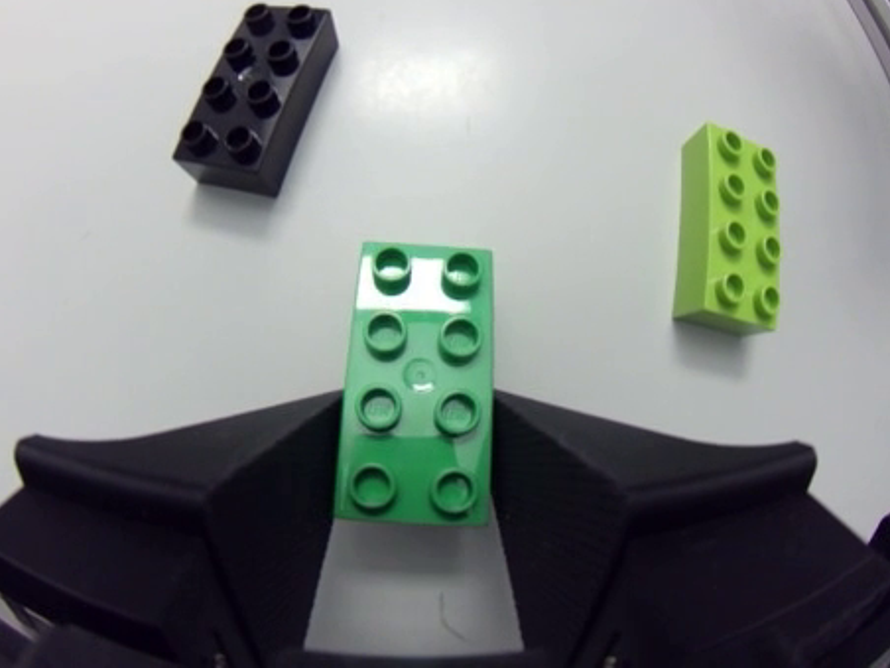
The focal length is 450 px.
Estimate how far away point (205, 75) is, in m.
0.14
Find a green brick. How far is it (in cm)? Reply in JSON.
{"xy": [414, 452], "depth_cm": 8.5}
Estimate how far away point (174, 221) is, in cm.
13.2
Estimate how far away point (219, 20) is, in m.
0.15
